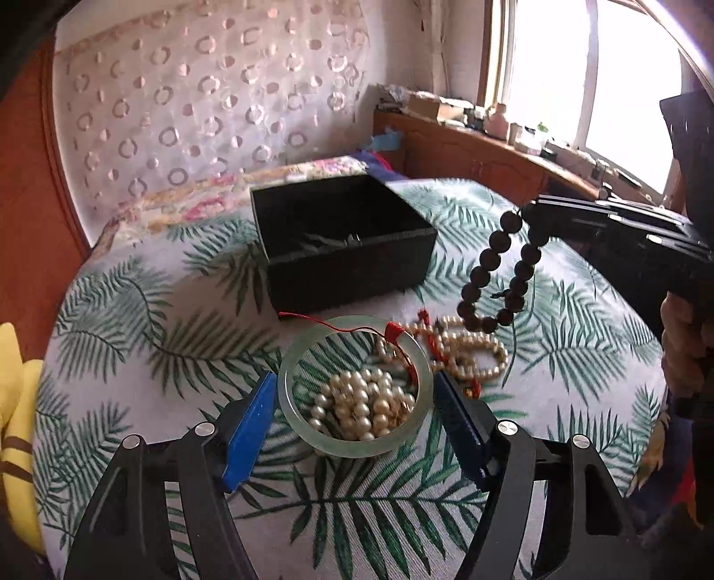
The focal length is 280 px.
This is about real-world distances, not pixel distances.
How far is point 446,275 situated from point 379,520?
0.677 feet

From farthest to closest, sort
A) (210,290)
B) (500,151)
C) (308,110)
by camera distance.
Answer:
1. (308,110)
2. (500,151)
3. (210,290)

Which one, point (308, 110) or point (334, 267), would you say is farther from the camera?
point (308, 110)

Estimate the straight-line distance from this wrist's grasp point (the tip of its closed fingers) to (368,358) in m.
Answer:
0.051

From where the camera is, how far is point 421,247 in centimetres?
19.9

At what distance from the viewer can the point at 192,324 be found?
0.629 feet

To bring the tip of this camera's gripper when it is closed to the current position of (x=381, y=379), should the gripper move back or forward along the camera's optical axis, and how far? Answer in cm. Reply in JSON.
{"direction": "forward", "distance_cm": 2.5}

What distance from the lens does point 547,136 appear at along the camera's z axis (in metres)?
1.087

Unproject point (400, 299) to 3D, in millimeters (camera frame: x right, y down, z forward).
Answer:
(35, -3, 220)

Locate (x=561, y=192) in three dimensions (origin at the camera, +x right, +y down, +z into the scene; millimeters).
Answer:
(921, -500, 903)

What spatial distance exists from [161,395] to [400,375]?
0.543 feet

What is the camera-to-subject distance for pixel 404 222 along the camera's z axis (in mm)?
229

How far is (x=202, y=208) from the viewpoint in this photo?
958 millimetres

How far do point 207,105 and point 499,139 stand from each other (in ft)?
6.196

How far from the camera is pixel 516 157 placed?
1045 mm

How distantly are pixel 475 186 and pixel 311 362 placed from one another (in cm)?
42.7

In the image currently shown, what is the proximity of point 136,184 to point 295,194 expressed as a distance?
201.3 cm

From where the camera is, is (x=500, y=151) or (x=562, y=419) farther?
(x=500, y=151)

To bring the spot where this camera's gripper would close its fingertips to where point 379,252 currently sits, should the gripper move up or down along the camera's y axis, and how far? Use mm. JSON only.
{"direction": "up", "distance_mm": 70}

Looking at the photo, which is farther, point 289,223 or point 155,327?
point 289,223

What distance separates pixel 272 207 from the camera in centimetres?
25.0

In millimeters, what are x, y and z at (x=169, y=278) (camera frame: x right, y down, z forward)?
(-187, -25, 227)

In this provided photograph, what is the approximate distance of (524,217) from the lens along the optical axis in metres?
0.120

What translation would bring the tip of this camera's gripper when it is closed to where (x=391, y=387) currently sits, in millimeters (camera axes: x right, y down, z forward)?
(20, 13, 20)

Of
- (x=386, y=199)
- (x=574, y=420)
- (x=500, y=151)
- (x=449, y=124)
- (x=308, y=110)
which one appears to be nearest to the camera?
(x=574, y=420)

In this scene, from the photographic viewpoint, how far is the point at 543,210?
111mm

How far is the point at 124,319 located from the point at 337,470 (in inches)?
8.95
